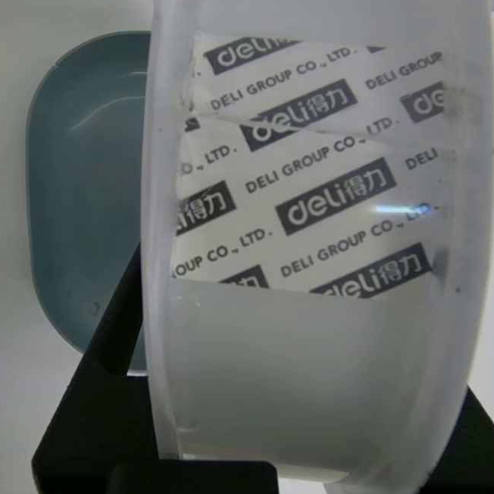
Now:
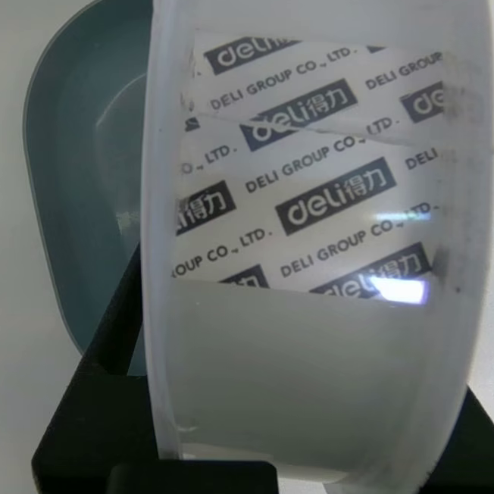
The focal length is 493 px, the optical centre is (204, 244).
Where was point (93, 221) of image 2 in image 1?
[54, 208]
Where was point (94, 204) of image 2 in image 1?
[57, 194]
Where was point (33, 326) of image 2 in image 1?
out of view
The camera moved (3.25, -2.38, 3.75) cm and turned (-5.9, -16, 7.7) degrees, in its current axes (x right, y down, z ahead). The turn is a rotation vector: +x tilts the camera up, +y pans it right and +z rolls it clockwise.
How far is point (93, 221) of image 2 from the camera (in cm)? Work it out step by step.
Match in image 1: (54, 208)
Lens distortion: small
Without the rotation = (54, 208) rotated by (5.9, 16, -7.7) degrees = (188, 170)
Parallax in x = 188 - 93 = 95 px
Pixels from centre = 188 - 204 = -16 px
Depth = (focal length · move right - pixels from centre · move ahead) / parallax = (493 · 3.25 - (-16) · 3.75) / 95 = (1602.25 - (-60)) / 95 = 1662.25 / 95 = 17.5 cm
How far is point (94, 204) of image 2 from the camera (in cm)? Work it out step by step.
Match in image 1: (57, 194)
Lens distortion: small
Without the rotation = (57, 194) rotated by (5.9, 16, -7.7) degrees = (189, 156)
Parallax in x = 189 - 94 = 95 px
Pixels from centre = 189 - 204 = -15 px
Depth = (focal length · move right - pixels from centre · move ahead) / parallax = (493 · 3.25 - (-15) · 3.75) / 95 = (1602.25 - (-56.25)) / 95 = 1658.5 / 95 = 17.5 cm
